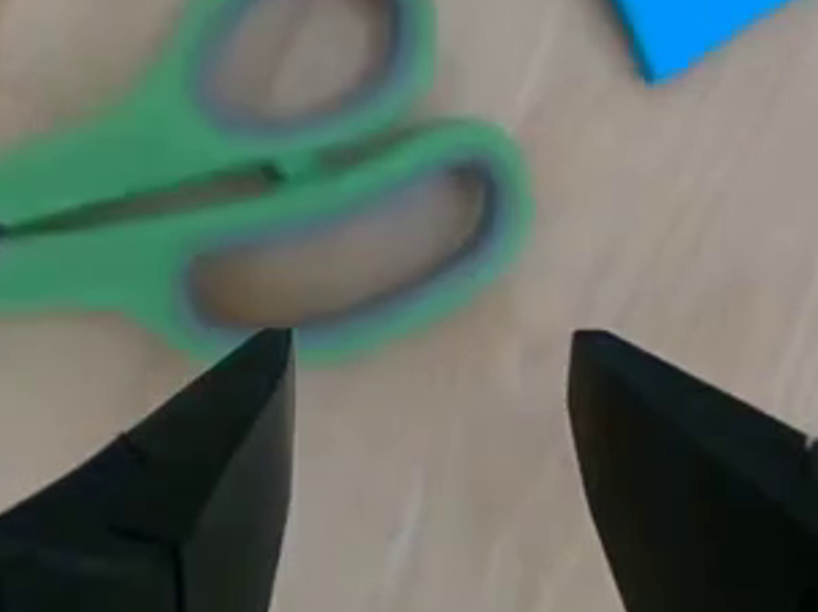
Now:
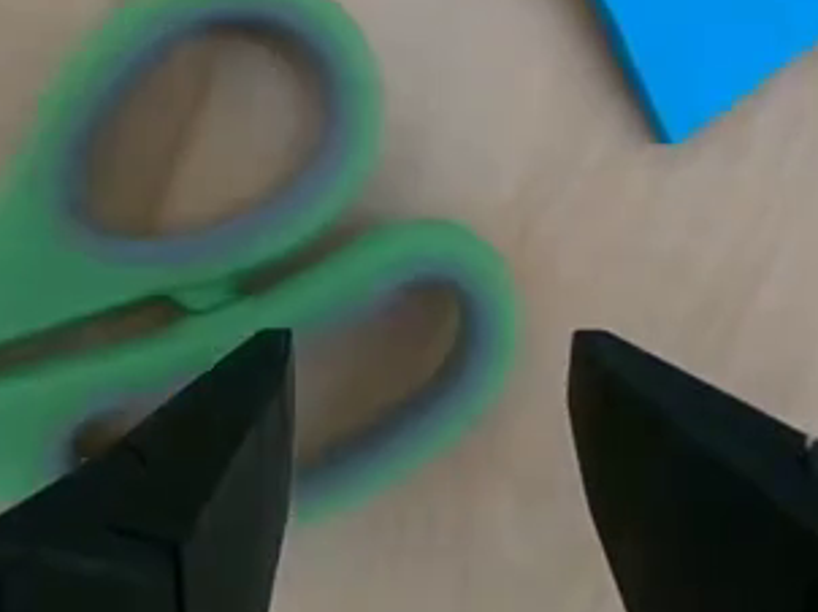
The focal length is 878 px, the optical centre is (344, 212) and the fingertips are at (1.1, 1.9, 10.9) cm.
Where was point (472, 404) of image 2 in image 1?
[485, 275]
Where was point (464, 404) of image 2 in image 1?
[478, 275]
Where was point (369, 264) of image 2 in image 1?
[419, 153]
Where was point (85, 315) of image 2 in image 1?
[204, 173]
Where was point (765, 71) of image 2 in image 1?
[733, 28]
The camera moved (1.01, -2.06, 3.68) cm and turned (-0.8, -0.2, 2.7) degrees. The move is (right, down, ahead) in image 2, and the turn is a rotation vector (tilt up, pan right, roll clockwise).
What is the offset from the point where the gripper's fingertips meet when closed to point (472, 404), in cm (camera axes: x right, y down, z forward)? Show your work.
Match in image 1: (485, 275)
Lens distortion: small
Corrected for the turn = (485, 275) rotated by (0.8, 0.2, -2.7) degrees = (491, 256)
Disparity in y = 256 - 404 = -148 px
Pixels from centre = 256 - 212 = 44 px
Depth = (focal length * move down - pixels from centre * move ahead) / disparity = (878 * (-2.06) - 44 * 3.68) / (-148) = (-1808.68 - 161.92) / (-148) = -1970.6 / (-148) = 13.3 cm
Right of the camera = (x - centre x) * depth / focal length = (472 - 344) * 13.3 / 878 = 1.9 cm
Down from the camera = (y - centre y) * depth / focal length = (404 - 212) * 13.3 / 878 = 2.9 cm
From the fingertips = (right, down, depth) - fingertips = (1.9, 2.9, 13.3) - (1.1, 1.9, 10.9) = (0.8, 1.0, 2.4) cm
If I closed now, would that point be between the fingertips? no
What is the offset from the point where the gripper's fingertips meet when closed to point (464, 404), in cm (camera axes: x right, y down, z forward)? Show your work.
Match in image 1: (478, 275)
Lens distortion: small
Corrected for the turn = (478, 275) rotated by (0.8, 0.2, -2.7) degrees = (484, 256)
Disparity in y = 256 - 404 = -148 px
Pixels from centre = 256 - 212 = 44 px
Depth = (focal length * move down - pixels from centre * move ahead) / disparity = (878 * (-2.06) - 44 * 3.68) / (-148) = (-1808.68 - 161.92) / (-148) = -1970.6 / (-148) = 13.3 cm
Right of the camera = (x - centre x) * depth / focal length = (464 - 344) * 13.3 / 878 = 1.8 cm
Down from the camera = (y - centre y) * depth / focal length = (404 - 212) * 13.3 / 878 = 2.9 cm
From the fingertips = (right, down, depth) - fingertips = (1.8, 2.9, 13.3) - (1.1, 1.9, 10.9) = (0.7, 1.0, 2.4) cm
If I closed now, would that point be between the fingertips? no
